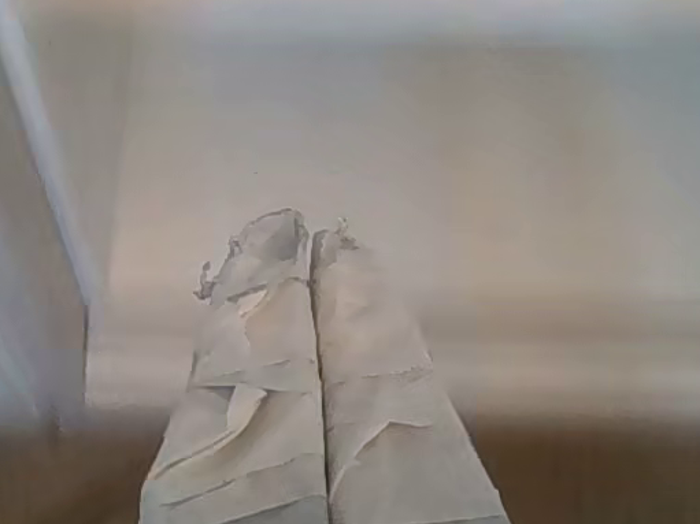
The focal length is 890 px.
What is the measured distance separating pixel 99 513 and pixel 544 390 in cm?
48.4

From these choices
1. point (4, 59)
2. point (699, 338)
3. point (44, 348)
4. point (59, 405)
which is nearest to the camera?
point (4, 59)

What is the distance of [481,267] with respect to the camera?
102.9 centimetres

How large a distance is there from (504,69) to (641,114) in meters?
0.175

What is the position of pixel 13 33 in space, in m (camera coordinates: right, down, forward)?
(-0.224, -0.153, 0.567)

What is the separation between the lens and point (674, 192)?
1112 mm

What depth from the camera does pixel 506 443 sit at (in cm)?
100.7

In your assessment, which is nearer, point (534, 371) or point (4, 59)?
point (4, 59)

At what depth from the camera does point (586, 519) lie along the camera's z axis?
97.9cm

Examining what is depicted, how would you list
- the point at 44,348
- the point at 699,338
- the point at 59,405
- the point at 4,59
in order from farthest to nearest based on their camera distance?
the point at 699,338, the point at 59,405, the point at 44,348, the point at 4,59

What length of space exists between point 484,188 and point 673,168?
9.14 inches

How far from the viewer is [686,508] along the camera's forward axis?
3.288ft

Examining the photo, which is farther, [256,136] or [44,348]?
[256,136]

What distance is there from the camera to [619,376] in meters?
0.987

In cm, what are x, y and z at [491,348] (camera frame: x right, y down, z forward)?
(14.6, 9.2, 98.2)

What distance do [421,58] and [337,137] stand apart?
170 millimetres

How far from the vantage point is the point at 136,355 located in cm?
92.5

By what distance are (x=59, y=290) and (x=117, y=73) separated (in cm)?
32.7

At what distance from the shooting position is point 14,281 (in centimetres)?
63.4

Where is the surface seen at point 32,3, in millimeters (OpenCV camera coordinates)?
(-202, -165, 545)

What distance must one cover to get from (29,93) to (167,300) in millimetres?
374

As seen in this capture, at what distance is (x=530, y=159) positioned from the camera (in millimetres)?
1112

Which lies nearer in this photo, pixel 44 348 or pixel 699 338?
pixel 44 348
